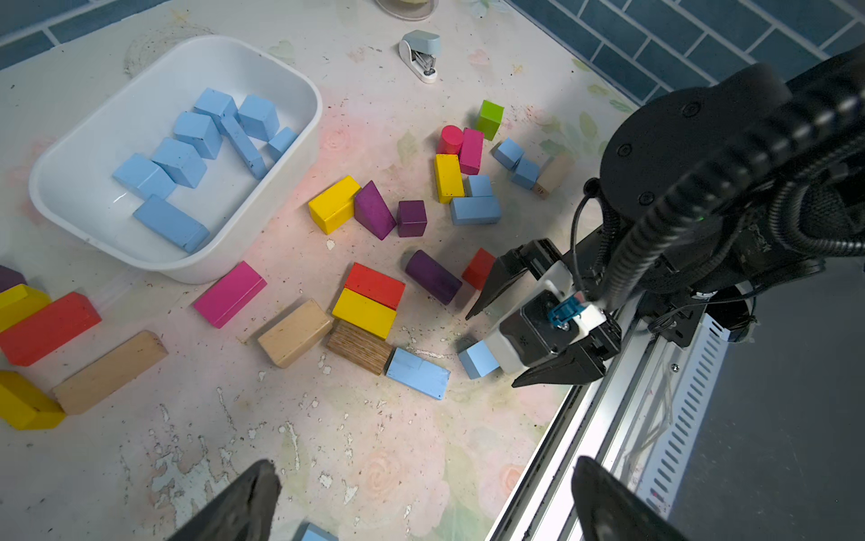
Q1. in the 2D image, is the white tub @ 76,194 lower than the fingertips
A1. No.

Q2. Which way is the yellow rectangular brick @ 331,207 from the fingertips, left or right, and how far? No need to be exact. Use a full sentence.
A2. The TCP must translate sideways to align with the yellow rectangular brick @ 331,207, by 10 centimetres left.

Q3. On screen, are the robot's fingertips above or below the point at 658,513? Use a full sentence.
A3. In the photo, the robot's fingertips are above the point at 658,513.

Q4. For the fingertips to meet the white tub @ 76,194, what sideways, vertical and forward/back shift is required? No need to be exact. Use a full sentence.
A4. I can touch the white tub with my fingertips by moving 31 centimetres left, 4 centimetres up and 21 centimetres forward.

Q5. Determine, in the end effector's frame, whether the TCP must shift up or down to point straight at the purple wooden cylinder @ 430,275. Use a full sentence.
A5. In gripper coordinates, pointing straight at the purple wooden cylinder @ 430,275 requires the gripper to move down.

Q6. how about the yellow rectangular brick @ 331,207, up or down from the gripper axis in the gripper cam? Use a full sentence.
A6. To aim directly at the yellow rectangular brick @ 331,207, the end effector must shift, in its own camera frame, up.

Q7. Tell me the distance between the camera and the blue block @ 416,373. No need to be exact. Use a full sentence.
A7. Relative to the camera, the blue block @ 416,373 sits at a depth of 30 centimetres.

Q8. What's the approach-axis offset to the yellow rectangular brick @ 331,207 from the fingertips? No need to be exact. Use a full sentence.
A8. Measured along the approach axis, the fingertips are short of the yellow rectangular brick @ 331,207 by 26 centimetres.

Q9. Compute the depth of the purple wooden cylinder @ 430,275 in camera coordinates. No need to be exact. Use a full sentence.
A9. The purple wooden cylinder @ 430,275 is at a depth of 32 centimetres.

